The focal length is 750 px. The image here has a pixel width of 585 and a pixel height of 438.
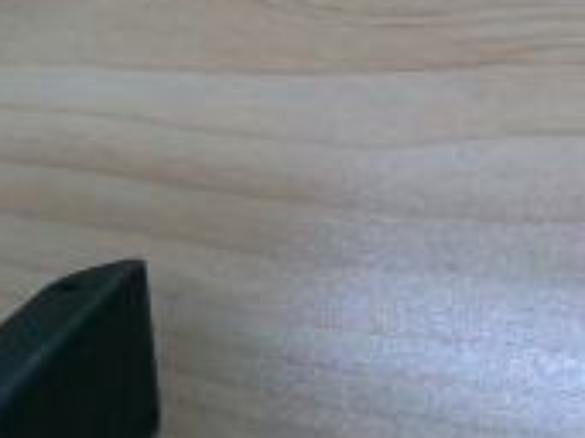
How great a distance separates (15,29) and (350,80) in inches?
3.31

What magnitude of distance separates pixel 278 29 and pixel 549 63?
6.5 centimetres

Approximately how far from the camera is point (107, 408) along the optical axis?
8.9 cm

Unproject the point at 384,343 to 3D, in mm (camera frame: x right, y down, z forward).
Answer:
(18, 24, 139)

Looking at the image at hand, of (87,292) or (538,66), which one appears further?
(538,66)

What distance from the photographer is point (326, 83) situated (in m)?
0.174

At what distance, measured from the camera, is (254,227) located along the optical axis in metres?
0.156

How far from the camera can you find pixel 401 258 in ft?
0.486

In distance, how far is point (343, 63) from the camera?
6.96 inches

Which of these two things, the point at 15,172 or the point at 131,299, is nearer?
the point at 131,299

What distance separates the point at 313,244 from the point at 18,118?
0.076 m

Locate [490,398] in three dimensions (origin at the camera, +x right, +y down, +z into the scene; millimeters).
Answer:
(36, 33, 131)

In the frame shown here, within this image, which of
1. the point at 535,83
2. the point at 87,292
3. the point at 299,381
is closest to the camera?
the point at 87,292

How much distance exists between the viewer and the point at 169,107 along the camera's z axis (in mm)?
175

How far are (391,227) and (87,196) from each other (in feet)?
0.213

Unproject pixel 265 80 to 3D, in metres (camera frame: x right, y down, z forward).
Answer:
(-0.006, -0.032, 0.176)

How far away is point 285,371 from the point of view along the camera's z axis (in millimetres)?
139

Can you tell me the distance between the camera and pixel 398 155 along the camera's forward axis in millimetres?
161

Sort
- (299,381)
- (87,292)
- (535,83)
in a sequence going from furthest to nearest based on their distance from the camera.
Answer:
(535,83)
(299,381)
(87,292)

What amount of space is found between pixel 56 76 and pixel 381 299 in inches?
3.75

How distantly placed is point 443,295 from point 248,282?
39mm

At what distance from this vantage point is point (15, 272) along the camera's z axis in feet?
0.513
